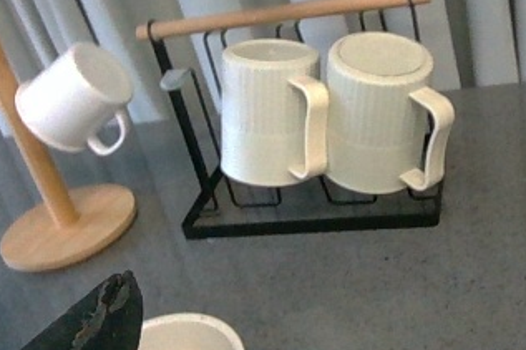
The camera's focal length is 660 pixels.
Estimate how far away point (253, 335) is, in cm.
46.2
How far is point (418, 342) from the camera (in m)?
0.427
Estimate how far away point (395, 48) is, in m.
0.481
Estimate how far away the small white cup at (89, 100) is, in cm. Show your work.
True span: about 9.0 cm
Opposite edges: (40, 138), (126, 73)
Span in the image = sqrt((126 - 40)^2 + (138 - 73)^2) = 108 px
Depth = focal length * true span / span in the image = 660 * 9.0 / 108 = 55.0 cm
